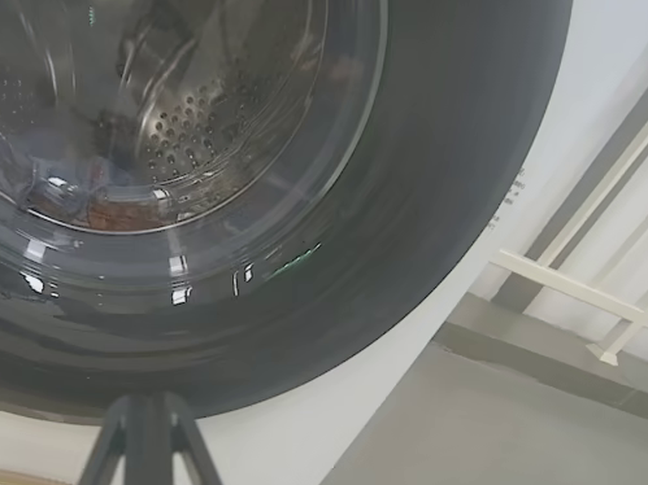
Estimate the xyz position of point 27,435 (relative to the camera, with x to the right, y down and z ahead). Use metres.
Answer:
(-0.219, 0.145, 0.433)

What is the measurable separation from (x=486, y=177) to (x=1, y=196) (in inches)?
11.56

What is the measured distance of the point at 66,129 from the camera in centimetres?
37.6

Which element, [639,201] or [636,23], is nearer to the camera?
[636,23]

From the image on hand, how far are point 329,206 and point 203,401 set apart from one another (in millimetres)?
152

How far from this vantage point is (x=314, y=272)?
41.1 cm

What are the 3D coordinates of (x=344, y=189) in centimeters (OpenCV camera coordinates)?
(1.1, -3.2, 40.6)

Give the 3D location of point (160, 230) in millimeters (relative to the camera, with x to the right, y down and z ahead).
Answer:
(-109, -9, 420)

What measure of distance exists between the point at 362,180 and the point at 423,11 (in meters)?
0.097

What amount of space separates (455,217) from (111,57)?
0.739 feet

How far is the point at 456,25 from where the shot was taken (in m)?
0.367

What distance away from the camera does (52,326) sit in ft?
1.209

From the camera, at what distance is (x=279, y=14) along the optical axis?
1.221 feet

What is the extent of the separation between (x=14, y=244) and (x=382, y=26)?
25.7cm

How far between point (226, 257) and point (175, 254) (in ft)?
0.114

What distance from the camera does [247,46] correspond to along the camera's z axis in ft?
1.249

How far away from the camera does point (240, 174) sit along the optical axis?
0.418 metres

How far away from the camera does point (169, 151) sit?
404 mm

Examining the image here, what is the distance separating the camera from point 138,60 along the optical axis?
37.1cm

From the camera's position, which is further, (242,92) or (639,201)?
(639,201)

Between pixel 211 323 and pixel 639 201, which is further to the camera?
pixel 639 201
